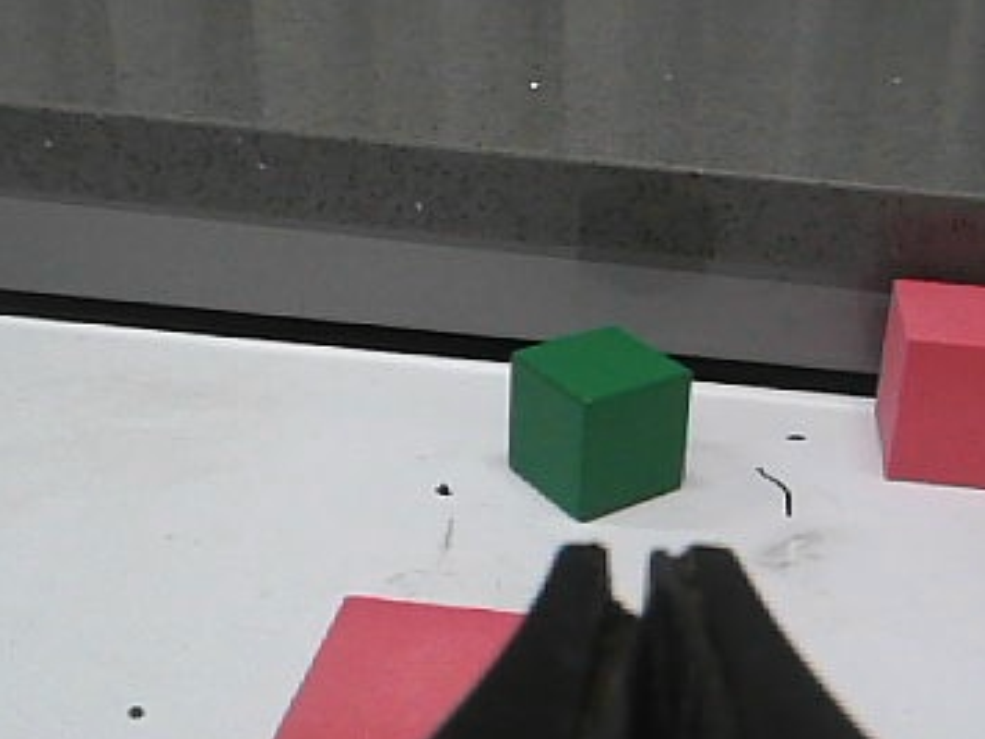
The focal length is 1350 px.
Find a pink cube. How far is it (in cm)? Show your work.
Location: (975, 361)
Edges: (962, 482), (983, 290)
Apparent size = √((983 - 962)² + (482 - 290)²) = 193 px
Actual size ≈ 7.7 cm
Depth = focal length · actual size / apparent size = 1350 · 7.7 / 193 = 53.9 cm
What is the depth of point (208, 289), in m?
0.594
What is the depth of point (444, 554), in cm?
45.3
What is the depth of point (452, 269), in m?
0.581
